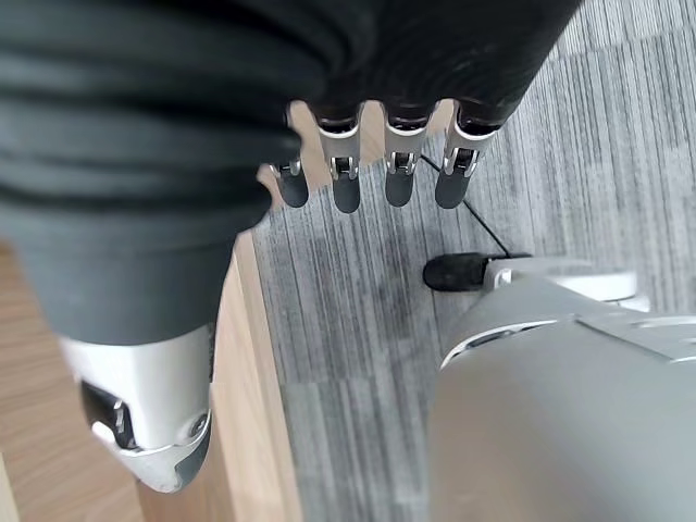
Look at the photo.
What's the distance from my viewpoint to the point at [506, 181]?
A: 57.5 cm
B: 115.2 cm
C: 230.9 cm
D: 28.7 cm
Answer: A: 57.5 cm
camera to the point at [574, 429] distance pls
A: 3.5 cm
B: 5.9 cm
C: 9.7 cm
D: 16.2 cm
Answer: C: 9.7 cm
quick check: the point at [232, 220] or the point at [253, 333] closer to cam?
A: the point at [253, 333]
B: the point at [232, 220]
Answer: B: the point at [232, 220]
Range to the point at [672, 486]?
A: 7.3 cm
B: 14.0 cm
C: 3.8 cm
Answer: A: 7.3 cm
At what distance from the camera does the point at [564, 159] appear?
A: 30.2 cm
B: 55.0 cm
C: 182.1 cm
D: 100.1 cm
Answer: B: 55.0 cm
